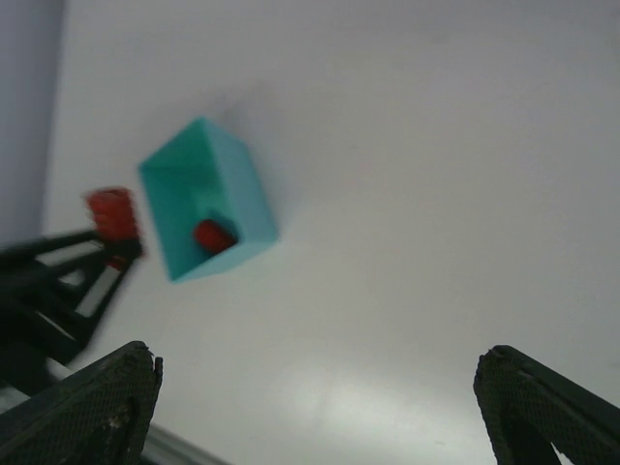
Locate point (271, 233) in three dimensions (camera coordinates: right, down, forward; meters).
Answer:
(-0.041, 0.000, 0.393)

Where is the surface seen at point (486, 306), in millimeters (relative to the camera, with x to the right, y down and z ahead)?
(145, 60, 312)

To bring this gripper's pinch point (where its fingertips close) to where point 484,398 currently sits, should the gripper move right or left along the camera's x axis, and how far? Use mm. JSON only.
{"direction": "right", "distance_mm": 42}

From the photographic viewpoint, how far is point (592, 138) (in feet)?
0.929

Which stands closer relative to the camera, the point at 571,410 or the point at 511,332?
the point at 571,410

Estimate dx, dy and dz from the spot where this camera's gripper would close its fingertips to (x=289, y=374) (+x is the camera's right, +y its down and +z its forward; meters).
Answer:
(-0.024, 0.114, 0.299)

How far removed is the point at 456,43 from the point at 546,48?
0.071 metres

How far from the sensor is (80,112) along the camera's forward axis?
58.8 cm

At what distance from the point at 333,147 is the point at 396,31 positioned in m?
0.123

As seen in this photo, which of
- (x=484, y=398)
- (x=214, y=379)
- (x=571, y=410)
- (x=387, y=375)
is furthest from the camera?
(x=214, y=379)

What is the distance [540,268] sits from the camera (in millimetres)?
295

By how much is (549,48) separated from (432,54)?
0.092 metres

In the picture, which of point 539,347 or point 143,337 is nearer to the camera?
point 539,347

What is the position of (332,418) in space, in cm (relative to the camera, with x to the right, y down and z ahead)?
(2.1, 18.1, 37.1)

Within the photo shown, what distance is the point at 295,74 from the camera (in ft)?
1.334

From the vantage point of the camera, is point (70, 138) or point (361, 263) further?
point (70, 138)

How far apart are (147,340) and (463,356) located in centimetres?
38.8

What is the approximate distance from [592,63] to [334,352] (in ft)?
1.061

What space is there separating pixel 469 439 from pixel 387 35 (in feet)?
1.213

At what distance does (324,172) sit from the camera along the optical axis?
0.386m

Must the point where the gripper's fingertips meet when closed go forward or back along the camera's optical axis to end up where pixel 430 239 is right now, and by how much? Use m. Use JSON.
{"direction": "forward", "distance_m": 0.240}

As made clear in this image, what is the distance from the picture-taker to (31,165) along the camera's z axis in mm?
629

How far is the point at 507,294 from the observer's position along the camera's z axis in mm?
305

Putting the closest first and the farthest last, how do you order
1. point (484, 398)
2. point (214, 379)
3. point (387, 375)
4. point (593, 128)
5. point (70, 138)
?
1. point (484, 398)
2. point (593, 128)
3. point (387, 375)
4. point (214, 379)
5. point (70, 138)

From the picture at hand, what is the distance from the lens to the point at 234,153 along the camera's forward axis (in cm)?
39.1

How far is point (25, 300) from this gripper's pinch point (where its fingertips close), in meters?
0.196

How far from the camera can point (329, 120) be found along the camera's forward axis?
38.6 centimetres
